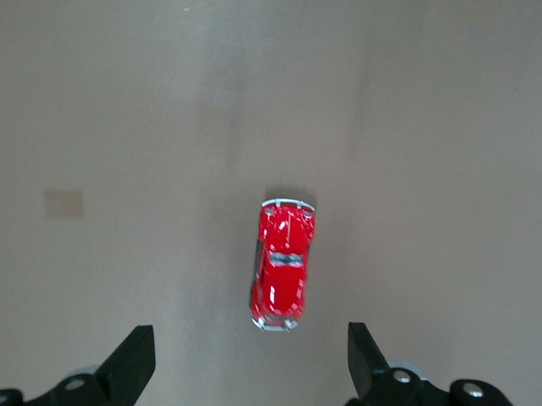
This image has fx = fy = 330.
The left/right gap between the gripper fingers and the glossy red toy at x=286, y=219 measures 2.0 cm right.
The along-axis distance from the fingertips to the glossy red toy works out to 9.6 cm.
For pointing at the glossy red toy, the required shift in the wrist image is up.
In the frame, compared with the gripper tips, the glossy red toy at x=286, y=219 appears higher.
